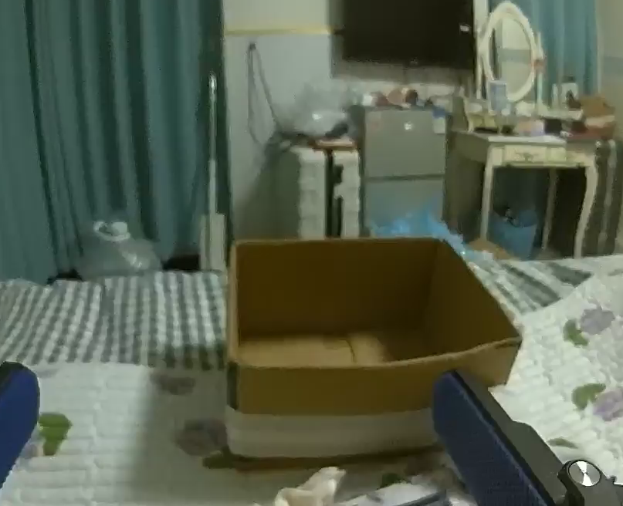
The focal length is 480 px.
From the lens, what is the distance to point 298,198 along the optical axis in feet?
6.11

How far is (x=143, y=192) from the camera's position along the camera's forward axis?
7.006 feet

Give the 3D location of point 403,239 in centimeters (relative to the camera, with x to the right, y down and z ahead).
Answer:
(9.3, -1.3, 47.6)

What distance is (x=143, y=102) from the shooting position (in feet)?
6.50

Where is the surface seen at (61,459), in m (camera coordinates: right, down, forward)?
(-0.197, 0.174, 0.325)

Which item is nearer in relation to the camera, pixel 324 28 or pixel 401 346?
pixel 401 346

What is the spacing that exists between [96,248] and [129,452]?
51.92 inches

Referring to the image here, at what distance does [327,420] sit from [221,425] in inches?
4.46

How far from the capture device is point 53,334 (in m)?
0.47

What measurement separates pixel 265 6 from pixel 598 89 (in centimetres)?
196.7

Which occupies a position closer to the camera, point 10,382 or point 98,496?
point 10,382

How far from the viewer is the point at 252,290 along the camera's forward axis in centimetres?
47.1

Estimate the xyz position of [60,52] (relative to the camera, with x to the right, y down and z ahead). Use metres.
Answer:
(-1.102, -0.912, 1.791)

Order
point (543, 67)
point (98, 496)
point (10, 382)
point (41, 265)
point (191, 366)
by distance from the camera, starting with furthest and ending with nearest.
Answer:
point (543, 67)
point (41, 265)
point (191, 366)
point (98, 496)
point (10, 382)

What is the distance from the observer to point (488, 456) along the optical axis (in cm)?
8.9

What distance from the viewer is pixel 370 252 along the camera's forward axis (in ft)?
1.56

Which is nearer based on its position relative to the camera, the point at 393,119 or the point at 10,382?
the point at 10,382

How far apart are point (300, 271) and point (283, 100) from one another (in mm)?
1767

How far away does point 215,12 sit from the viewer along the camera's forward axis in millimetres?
1925

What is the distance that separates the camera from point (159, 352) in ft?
1.52

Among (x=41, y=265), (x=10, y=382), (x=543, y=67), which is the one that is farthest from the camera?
(x=543, y=67)

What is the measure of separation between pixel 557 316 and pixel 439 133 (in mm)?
1555

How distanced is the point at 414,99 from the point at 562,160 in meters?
0.79
